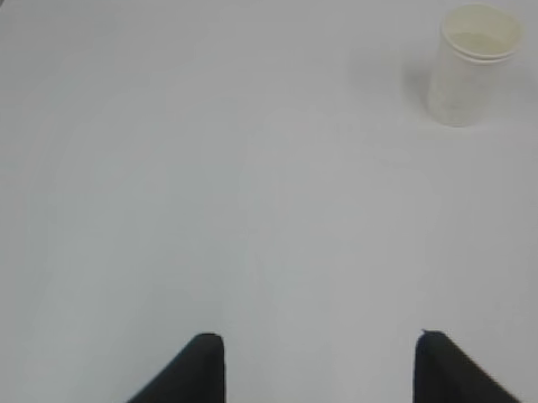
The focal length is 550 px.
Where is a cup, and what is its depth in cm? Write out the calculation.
Position in the image: (480, 35)
Edges: (438, 50), (495, 78)
Apparent size = √((495 − 438)² + (78 − 50)²) = 64 px
Real size ≈ 4.6 cm
Depth = focal length × real size / apparent size = 550 × 4.6 / 64 = 39.5 cm
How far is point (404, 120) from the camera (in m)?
0.473
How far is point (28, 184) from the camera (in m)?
0.413
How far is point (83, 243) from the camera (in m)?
0.384
